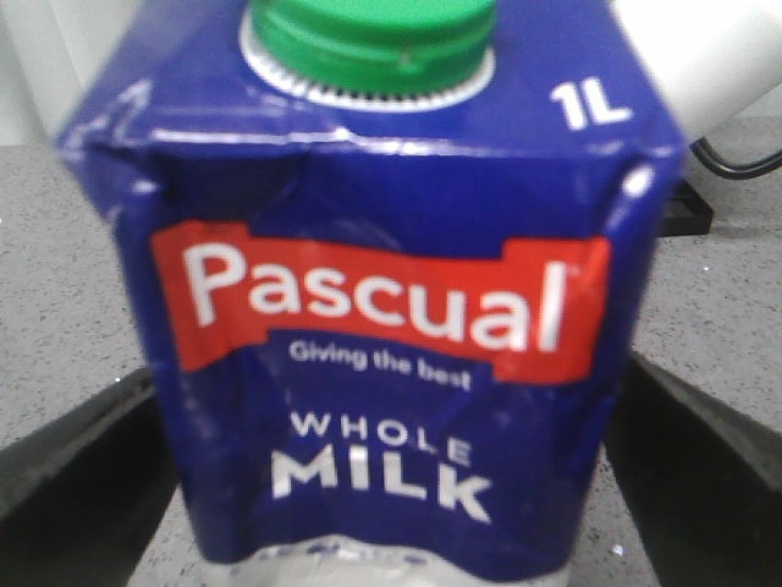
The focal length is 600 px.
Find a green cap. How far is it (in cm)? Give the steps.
Location: (357, 45)
Edge pixels: (265, 47), (485, 47)
Apparent size = 485 - 265 = 220 px
Real size ~ 2.6 cm
Distance = focal length * real size / apparent size = 600 * 2.6 / 220 = 7.1 cm
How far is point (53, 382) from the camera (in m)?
0.300
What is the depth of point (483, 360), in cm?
7.9
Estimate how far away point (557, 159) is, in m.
0.066
